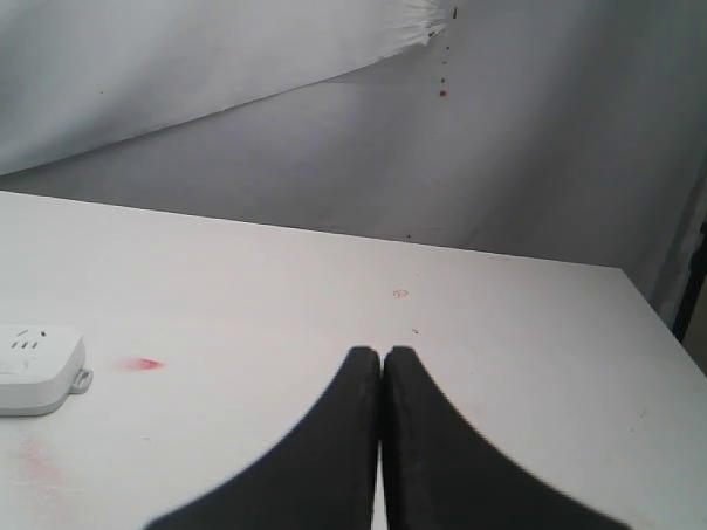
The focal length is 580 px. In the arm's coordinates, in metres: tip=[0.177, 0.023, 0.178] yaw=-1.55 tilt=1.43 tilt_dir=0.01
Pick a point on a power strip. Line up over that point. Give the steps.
Power strip: pixel (35, 369)
Where the gripper would land: below the picture
Gap right in the picture ≈ -0.196 m
Gap up in the picture ≈ 0.205 m
Picture right, in the arm's axes = (cos(yaw), sin(yaw)) = (cos(-1.55), sin(-1.55)) = (0.021, -1.000)
Picture up, in the arm's axes = (-sin(yaw), cos(yaw)) = (1.000, 0.021)
Move = gap right × picture right + gap up × picture up = -0.196 × (0.021, -1.000) + 0.205 × (1.000, 0.021) = (0.201, 0.200) m
Target = tip + move = (0.177, 0.023) + (0.201, 0.200) = (0.378, 0.223) m
Length of the move = √(0.201² + 0.200²) = 0.284 m
Lined up already (within 0.02 m)? 0.284 ≥ 0.02, so no
